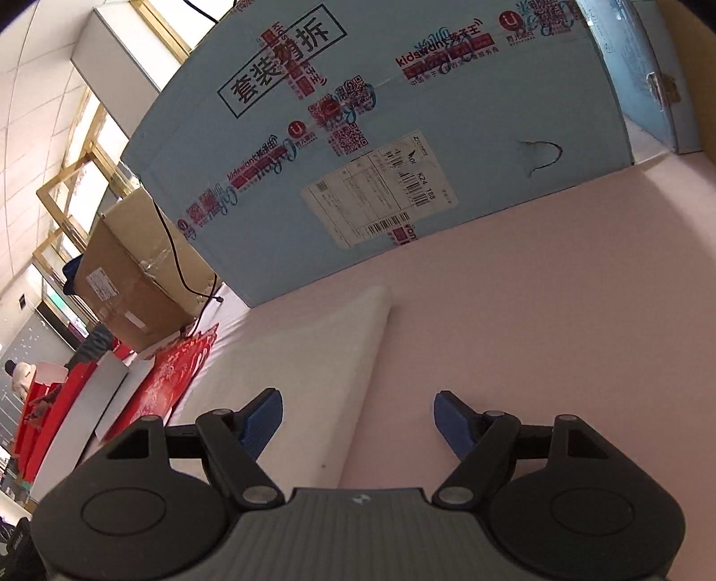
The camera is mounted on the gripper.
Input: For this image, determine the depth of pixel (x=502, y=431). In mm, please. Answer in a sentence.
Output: The camera sees pixel (x=502, y=431) at a depth of 80 mm.
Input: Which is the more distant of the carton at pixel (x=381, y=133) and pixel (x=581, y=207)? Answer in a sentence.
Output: Between the carton at pixel (x=381, y=133) and pixel (x=581, y=207), the greater distance from the camera belongs to the carton at pixel (x=381, y=133).
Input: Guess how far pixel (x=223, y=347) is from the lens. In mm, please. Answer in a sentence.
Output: The distance from the camera to pixel (x=223, y=347) is 401 mm.
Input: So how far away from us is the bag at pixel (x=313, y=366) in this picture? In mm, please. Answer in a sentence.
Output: The bag at pixel (x=313, y=366) has a depth from the camera of 225 mm.
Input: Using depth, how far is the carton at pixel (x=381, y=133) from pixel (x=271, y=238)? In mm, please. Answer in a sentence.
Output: Measured in 3D, the distance from the carton at pixel (x=381, y=133) to pixel (x=271, y=238) is 165 mm.
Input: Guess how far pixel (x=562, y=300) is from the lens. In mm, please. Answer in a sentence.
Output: The camera sees pixel (x=562, y=300) at a depth of 162 mm.
